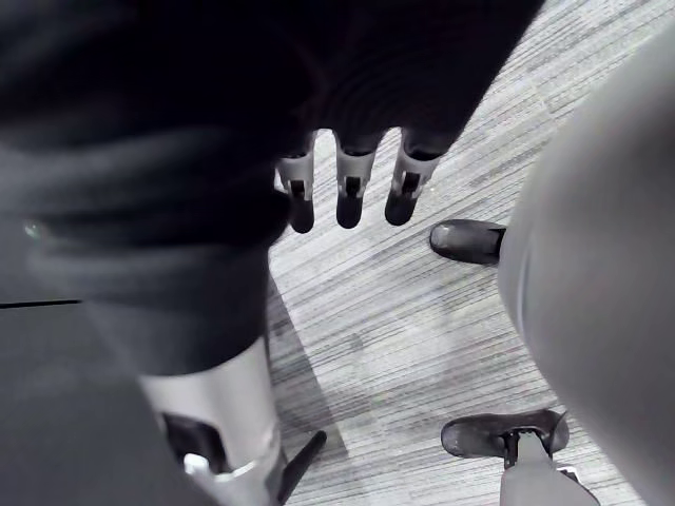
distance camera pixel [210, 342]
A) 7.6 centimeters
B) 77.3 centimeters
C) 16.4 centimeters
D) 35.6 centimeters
A
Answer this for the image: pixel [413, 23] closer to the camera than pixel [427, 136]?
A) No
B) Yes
B
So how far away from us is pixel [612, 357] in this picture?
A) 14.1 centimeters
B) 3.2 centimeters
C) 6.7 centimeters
A
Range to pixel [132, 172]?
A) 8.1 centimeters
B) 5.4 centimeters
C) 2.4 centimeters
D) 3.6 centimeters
B
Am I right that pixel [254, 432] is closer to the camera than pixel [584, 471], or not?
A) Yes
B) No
A
